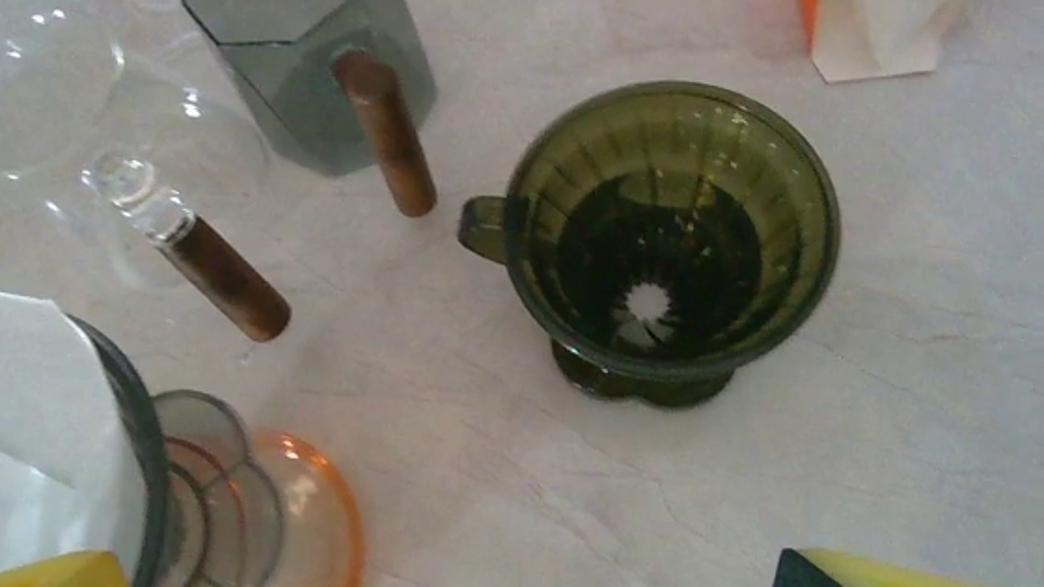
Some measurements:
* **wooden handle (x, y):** [388, 135]
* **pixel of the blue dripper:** not in frame
